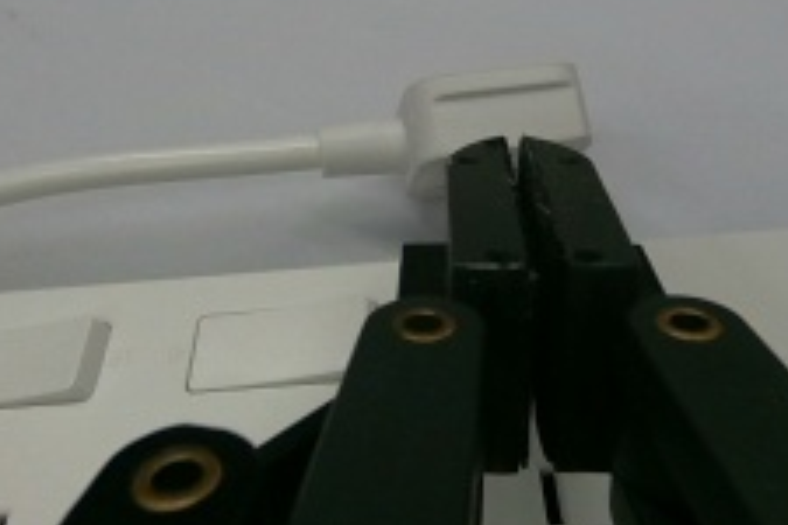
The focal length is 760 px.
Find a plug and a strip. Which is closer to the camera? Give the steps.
Plug: at (495, 110), depth ≈ 14.5 cm
Strip: at (57, 383), depth ≈ 11.5 cm
Comparison: 11.5 < 14.5
Answer: strip
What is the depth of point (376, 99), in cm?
19.8
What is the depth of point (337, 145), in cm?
14.9
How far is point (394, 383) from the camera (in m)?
0.062
